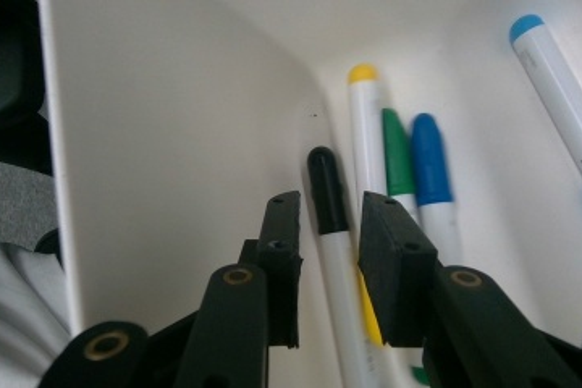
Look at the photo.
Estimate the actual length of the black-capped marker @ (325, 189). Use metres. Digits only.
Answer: 0.046
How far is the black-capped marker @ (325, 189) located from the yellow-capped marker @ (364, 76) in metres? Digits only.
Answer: 0.066
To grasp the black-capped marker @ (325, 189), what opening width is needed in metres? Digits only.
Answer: 0.015
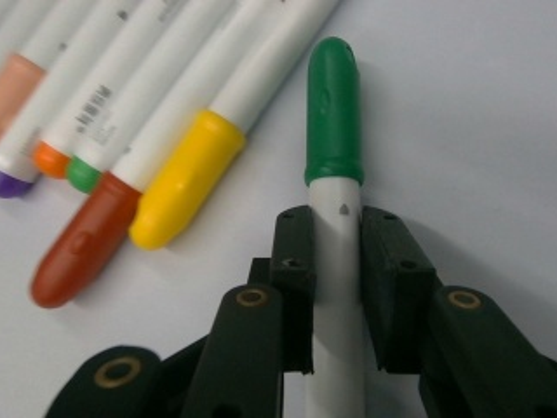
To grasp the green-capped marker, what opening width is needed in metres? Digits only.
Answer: 0.013
